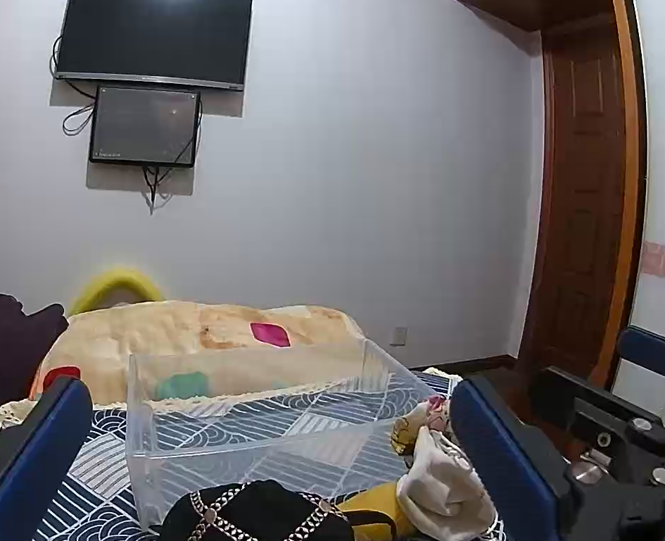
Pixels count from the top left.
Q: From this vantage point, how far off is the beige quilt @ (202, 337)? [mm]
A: Roughly 839 millimetres.
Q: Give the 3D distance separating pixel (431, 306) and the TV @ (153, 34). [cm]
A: Roughly 177.7 centimetres.
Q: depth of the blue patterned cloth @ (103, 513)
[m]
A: Roughly 0.260 metres.
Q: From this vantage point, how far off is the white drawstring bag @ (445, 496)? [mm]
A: Roughly 262 millimetres.
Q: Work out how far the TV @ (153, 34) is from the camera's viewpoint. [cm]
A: Roughly 133.4 centimetres.
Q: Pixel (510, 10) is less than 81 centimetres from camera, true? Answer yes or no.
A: No.
